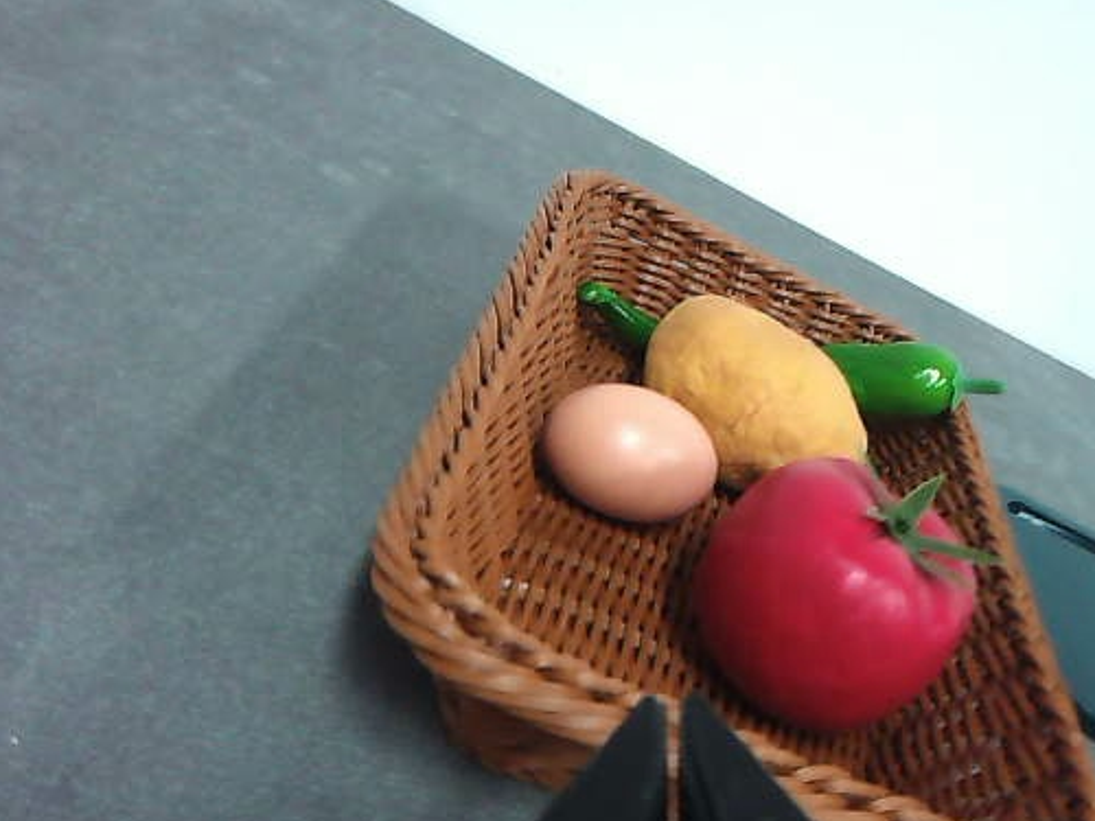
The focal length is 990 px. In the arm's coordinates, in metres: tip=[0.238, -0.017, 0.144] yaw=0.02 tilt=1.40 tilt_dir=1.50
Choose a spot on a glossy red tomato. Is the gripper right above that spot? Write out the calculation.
Glossy red tomato: at (826, 590)
Going straight down, the gripper lands: below the image
Error right in the image ≈ 0.065 m
Error up in the image ≈ 0.116 m
Image right, in the arm's axes = (cos(yaw), sin(yaw)) = (cos(0.02), sin(0.02)) = (1.000, 0.020)
Image up, in the arm's axes = (-sin(yaw), cos(yaw)) = (-0.020, 1.000)
Move = error right × image right + error up × image up = 0.065 × (1.000, 0.020) + 0.116 × (-0.020, 1.000) = (0.063, 0.117) m
Target = tip + move = (0.238, -0.017) + (0.063, 0.117) = (0.301, 0.100) m
Distance to move = √(0.063² + 0.117²) = 0.133 m
Lined up (within 0.02 m)? 0.133 ≥ 0.02, so no
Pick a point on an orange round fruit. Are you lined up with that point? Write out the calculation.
Orange round fruit: at (756, 386)
Going straight down, the gripper lands: below the image
Error right in the image ≈ 0.054 m
Error up in the image ≈ 0.225 m
Image right, in the arm's axes = (cos(yaw), sin(yaw)) = (cos(0.02), sin(0.02)) = (1.000, 0.020)
Image up, in the arm's axes = (-sin(yaw), cos(yaw)) = (-0.020, 1.000)
Move = error right × image right + error up × image up = 0.054 × (1.000, 0.020) + 0.225 × (-0.020, 1.000) = (0.050, 0.226) m
Target = tip + move = (0.238, -0.017) + (0.050, 0.226) = (0.288, 0.209) m
Distance to move = √(0.050² + 0.226²) = 0.231 m
Lined up (within 0.02 m)? 0.231 ≥ 0.02, so no
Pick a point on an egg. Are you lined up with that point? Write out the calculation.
Egg: at (629, 452)
Going straight down, the gripper lands: below the image
Error right in the image ≈ 0.016 m
Error up in the image ≈ 0.181 m
Image right, in the arm's axes = (cos(yaw), sin(yaw)) = (cos(0.02), sin(0.02)) = (1.000, 0.020)
Image up, in the arm's axes = (-sin(yaw), cos(yaw)) = (-0.020, 1.000)
Move = error right × image right + error up × image up = 0.016 × (1.000, 0.020) + 0.181 × (-0.020, 1.000) = (0.012, 0.181) m
Target = tip + move = (0.238, -0.017) + (0.012, 0.181) = (0.250, 0.164) m
Distance to move = √(0.012² + 0.181²) = 0.181 m
Lined up (within 0.02 m)? 0.181 ≥ 0.02, so no
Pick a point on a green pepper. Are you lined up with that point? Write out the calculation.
Green pepper: at (903, 377)
Going straight down, the gripper lands: below the image
Error right in the image ≈ 0.123 m
Error up in the image ≈ 0.280 m
Image right, in the arm's axes = (cos(yaw), sin(yaw)) = (cos(0.02), sin(0.02)) = (1.000, 0.020)
Image up, in the arm's axes = (-sin(yaw), cos(yaw)) = (-0.020, 1.000)
Move = error right × image right + error up × image up = 0.123 × (1.000, 0.020) + 0.280 × (-0.020, 1.000) = (0.117, 0.282) m
Target = tip + move = (0.238, -0.017) + (0.117, 0.282) = (0.355, 0.265) m
Distance to move = √(0.117² + 0.282²) = 0.305 m
Lined up (within 0.02 m)? 0.305 ≥ 0.02, so no
